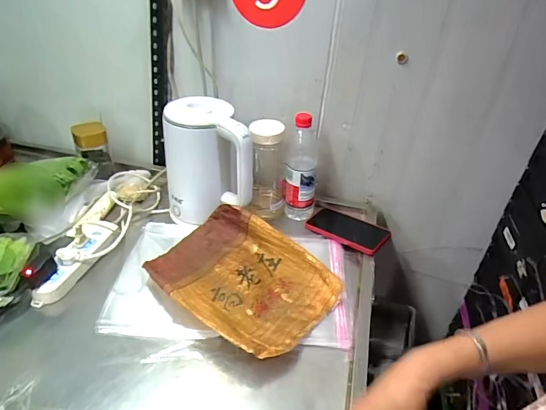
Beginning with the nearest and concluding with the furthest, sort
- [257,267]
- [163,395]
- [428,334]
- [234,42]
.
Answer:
1. [163,395]
2. [257,267]
3. [234,42]
4. [428,334]

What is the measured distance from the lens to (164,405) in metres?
0.509

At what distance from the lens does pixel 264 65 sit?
0.822 metres

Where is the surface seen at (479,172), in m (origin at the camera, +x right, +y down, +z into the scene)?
(0.441, -0.069, 0.822)

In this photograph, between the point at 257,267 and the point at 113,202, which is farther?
the point at 113,202

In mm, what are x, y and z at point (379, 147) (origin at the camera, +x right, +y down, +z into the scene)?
(224, -121, 810)

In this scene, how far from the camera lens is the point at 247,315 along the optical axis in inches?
23.66

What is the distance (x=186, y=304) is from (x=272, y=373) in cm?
16.2

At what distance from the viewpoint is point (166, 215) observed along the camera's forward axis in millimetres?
824

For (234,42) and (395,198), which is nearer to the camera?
(234,42)

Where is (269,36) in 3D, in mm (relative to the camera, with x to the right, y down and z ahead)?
(-7, -325, 743)

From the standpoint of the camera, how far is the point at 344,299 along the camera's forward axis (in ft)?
2.143

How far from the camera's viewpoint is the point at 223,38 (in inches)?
30.18

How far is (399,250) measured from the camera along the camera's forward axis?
3.057 ft

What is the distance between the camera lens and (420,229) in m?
0.899

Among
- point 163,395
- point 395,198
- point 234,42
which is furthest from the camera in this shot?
point 395,198

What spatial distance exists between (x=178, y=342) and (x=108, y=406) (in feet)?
0.390

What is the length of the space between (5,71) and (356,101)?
88.3 centimetres

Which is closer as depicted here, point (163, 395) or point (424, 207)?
point (163, 395)

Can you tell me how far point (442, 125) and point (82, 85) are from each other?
2.923ft

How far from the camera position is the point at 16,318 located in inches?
23.97

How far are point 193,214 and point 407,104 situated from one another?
47.3cm

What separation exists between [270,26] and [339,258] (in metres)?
0.456
